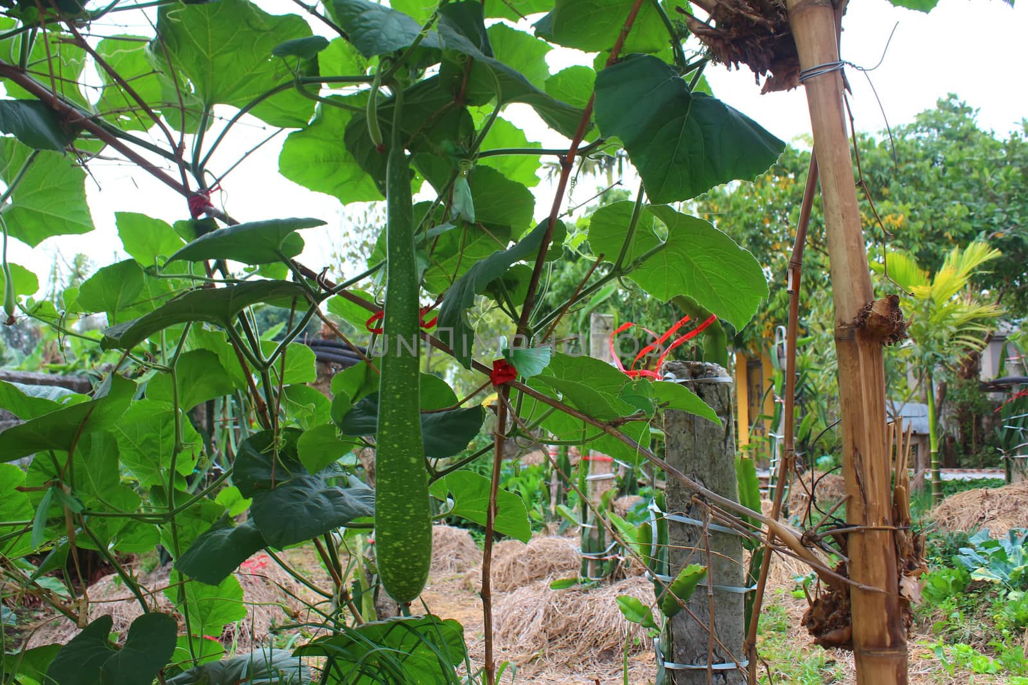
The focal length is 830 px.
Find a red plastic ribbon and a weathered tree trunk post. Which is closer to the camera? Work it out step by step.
Red plastic ribbon: pixel (657, 345), depth ≈ 110.0 cm
Weathered tree trunk post: pixel (599, 459), depth ≈ 384.9 cm
Comparison: 110.0 < 384.9
Closer: red plastic ribbon
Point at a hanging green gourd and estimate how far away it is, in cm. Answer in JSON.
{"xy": [400, 398], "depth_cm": 74.2}
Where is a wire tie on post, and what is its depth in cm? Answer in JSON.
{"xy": [696, 666], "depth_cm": 126.0}
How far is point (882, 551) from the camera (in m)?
0.78
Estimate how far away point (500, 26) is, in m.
0.96
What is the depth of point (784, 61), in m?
0.83
